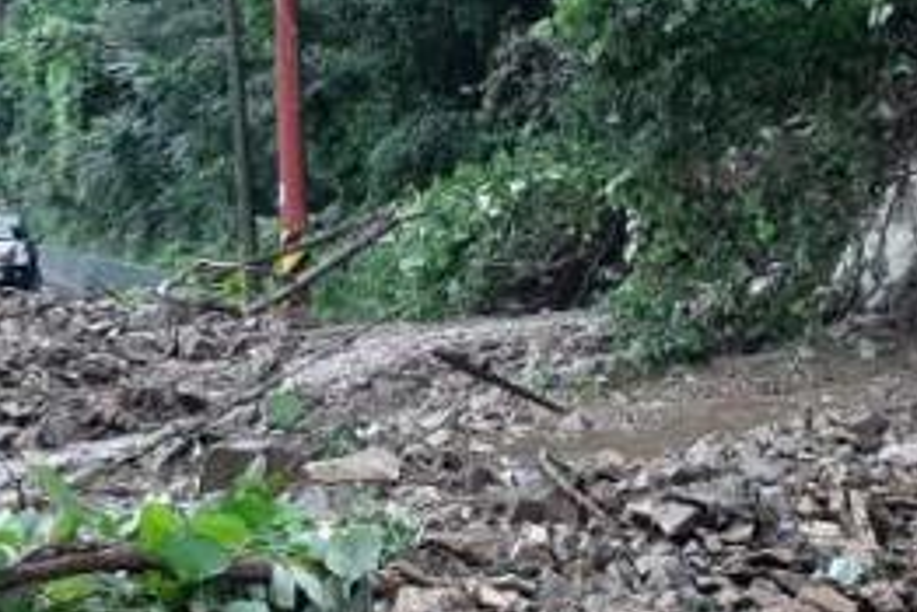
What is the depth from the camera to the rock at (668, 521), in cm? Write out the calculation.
Edge pixels: (626, 506), (698, 529)
True span parallel to the image plane ≈ 25.8 cm
Apparent span = sqrt((698 - 626)^2 + (529 - 506)^2) = 76 px
Focal length ≈ 1660 px
Distance from the camera = focal length * true span / apparent span = 1660 * 25.8 / 76 = 563.5 cm
